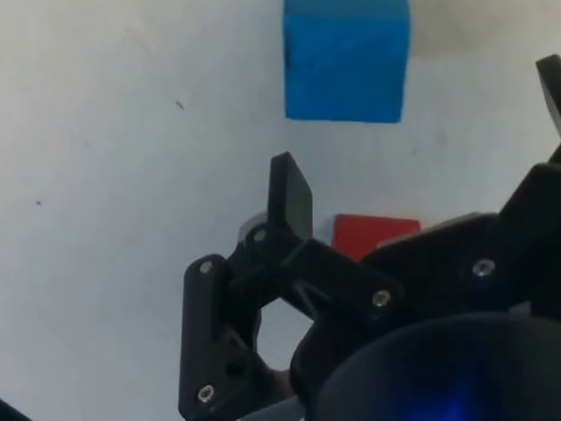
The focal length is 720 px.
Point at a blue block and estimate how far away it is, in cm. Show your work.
Position in the image: (345, 1)
Endpoints: (284, 38), (409, 38)
Span in pixels = 409 − 284 = 125 px
True span ≈ 4.7 cm
Depth = focal length × true span / span in pixels = 720 × 4.7 / 125 = 27.1 cm
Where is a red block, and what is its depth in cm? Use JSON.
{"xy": [358, 233], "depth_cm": 40.4}
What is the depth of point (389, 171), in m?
0.389
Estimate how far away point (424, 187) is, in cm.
39.6
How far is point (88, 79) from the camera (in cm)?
35.3
